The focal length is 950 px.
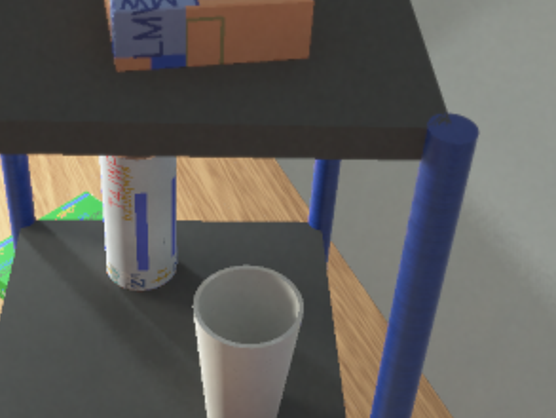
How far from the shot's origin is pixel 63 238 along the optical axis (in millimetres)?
754

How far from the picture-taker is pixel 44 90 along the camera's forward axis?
377 millimetres

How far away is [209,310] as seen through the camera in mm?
598

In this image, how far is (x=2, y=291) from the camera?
44.15 inches

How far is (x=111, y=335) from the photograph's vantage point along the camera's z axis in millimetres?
684

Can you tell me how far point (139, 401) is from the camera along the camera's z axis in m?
0.643

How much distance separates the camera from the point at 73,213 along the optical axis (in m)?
1.201

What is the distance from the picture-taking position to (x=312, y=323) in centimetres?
70.4

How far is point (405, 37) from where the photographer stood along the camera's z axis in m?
0.425
